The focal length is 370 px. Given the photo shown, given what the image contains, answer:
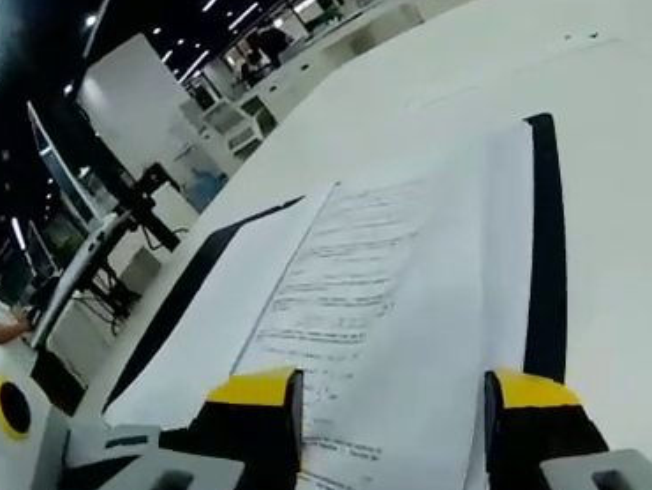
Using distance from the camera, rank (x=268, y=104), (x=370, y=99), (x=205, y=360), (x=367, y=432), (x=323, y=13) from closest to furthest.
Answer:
(x=367, y=432), (x=205, y=360), (x=370, y=99), (x=268, y=104), (x=323, y=13)

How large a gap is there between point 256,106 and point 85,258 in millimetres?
2897

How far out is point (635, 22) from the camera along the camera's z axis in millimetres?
221

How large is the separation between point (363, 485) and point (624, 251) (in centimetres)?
14.6

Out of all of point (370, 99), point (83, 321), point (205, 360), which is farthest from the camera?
point (83, 321)

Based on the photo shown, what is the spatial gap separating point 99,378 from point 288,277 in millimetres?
442

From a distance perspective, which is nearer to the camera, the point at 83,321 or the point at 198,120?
the point at 83,321

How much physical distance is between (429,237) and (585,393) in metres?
0.127

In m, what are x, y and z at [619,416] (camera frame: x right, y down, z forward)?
(0.094, 0.061, 0.085)

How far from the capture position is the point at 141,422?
0.943 feet

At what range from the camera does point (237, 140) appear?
3.220 metres

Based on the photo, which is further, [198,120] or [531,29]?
[198,120]

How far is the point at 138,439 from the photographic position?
6.08 inches

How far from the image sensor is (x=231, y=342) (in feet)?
0.899

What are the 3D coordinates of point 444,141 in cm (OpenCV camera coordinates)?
(9.8, -8.6, 28.9)

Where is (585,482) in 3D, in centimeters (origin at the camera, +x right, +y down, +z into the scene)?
(4.5, 4.6, 4.6)

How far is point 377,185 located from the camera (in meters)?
0.288

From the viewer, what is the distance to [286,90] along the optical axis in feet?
8.597

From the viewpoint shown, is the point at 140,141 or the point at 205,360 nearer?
the point at 205,360

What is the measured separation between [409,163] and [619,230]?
17.8cm

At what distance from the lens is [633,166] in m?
0.142

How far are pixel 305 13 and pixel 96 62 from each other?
3284 mm

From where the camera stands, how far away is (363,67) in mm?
790
